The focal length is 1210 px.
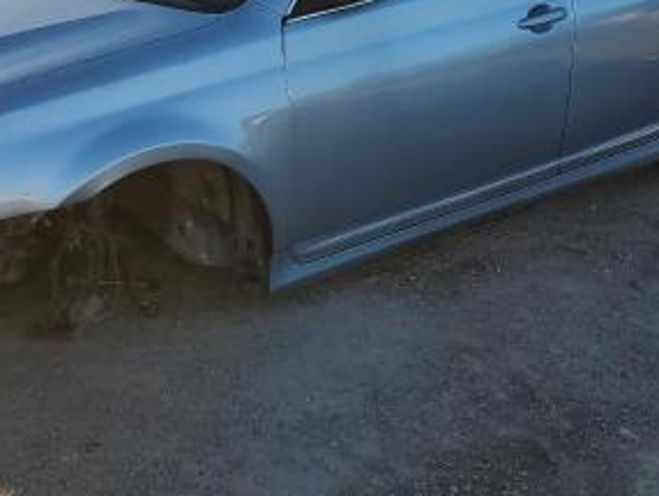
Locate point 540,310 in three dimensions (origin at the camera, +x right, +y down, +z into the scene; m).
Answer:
(0.72, 0.21, 4.27)

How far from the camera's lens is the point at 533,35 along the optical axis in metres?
4.34

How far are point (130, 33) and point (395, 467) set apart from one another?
4.70ft

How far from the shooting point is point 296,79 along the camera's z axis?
3655mm

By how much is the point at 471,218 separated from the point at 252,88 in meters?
1.21

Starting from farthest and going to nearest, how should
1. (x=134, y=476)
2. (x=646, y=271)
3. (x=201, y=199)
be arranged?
1. (x=646, y=271)
2. (x=201, y=199)
3. (x=134, y=476)

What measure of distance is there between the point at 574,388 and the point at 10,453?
1.69 metres

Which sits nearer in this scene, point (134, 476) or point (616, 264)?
point (134, 476)

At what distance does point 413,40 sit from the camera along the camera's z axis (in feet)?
13.0

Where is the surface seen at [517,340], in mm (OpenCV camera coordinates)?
(607, 295, 4049)

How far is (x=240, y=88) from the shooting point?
11.6 feet

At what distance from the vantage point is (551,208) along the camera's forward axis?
522 cm

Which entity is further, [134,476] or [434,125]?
[434,125]

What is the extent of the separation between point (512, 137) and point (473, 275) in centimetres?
52

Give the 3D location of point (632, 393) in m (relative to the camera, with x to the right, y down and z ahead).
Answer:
(0.91, 0.43, 3.78)

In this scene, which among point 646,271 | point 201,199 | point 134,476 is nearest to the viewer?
point 134,476

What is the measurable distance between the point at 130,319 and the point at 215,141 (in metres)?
0.74

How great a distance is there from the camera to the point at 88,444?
325cm

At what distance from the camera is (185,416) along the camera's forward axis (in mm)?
3425

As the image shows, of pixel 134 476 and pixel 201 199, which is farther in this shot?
pixel 201 199

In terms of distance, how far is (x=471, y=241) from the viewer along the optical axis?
479cm

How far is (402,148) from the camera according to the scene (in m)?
4.02

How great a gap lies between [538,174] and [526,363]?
999 mm
